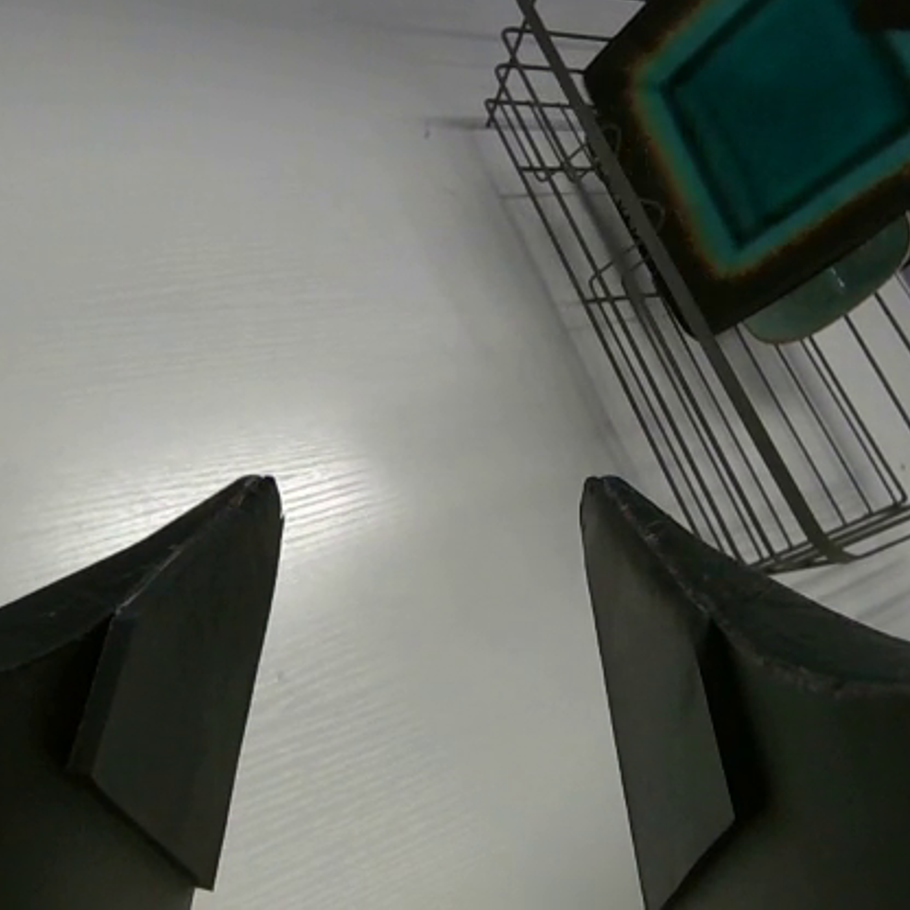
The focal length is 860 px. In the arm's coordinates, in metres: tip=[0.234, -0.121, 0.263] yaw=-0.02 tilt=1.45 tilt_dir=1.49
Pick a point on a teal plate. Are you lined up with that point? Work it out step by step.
Teal plate: pixel (784, 127)
Going straight down, the gripper lands at: (178, 735)
Offset right in the picture ≈ 0.250 m
Offset up in the picture ≈ 0.309 m
Picture right, in the arm's axes = (cos(yaw), sin(yaw)) = (cos(-0.02), sin(-0.02)) = (1.000, -0.020)
Picture up, in the arm's axes = (-sin(yaw), cos(yaw)) = (0.020, 1.000)
Move = offset right · picture right + offset up · picture up = 0.250 · (1.000, -0.020) + 0.309 · (0.020, 1.000) = (0.256, 0.304) m
Goal = tip + move = (0.234, -0.121) + (0.256, 0.304) = (0.490, 0.183) m
Length of the move = √(0.256² + 0.304²) = 0.397 m
Lined up (within 0.02 m)? 0.397 ≥ 0.02, so no
